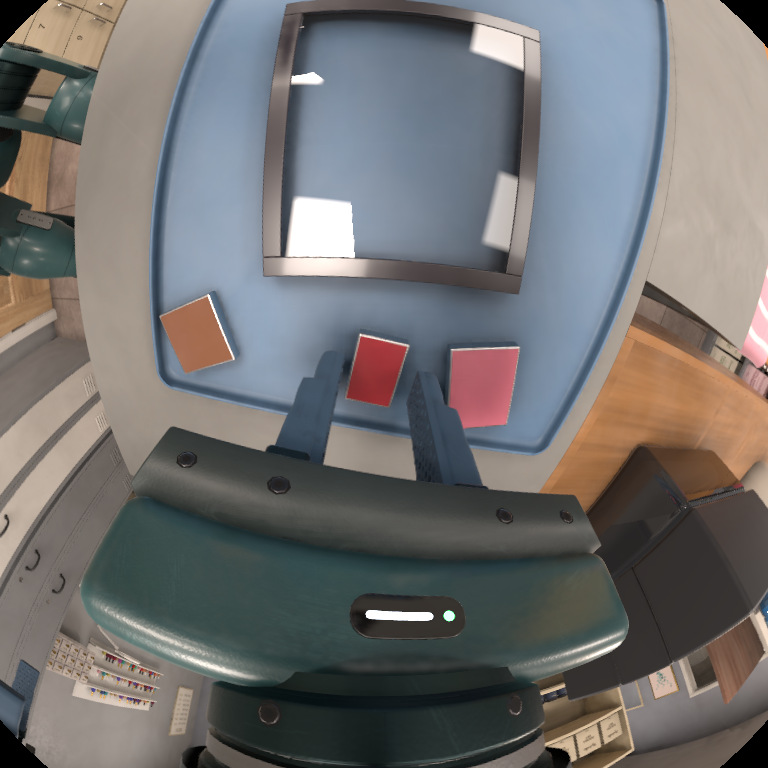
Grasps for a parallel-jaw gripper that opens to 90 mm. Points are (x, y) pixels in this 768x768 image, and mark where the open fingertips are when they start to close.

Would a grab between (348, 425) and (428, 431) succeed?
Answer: No

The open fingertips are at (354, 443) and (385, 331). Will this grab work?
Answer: No

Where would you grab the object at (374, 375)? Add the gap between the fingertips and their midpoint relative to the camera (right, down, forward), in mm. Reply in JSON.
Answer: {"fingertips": [[330, 358], [419, 376]], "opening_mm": 48, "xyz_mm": [-4, -9, 161]}

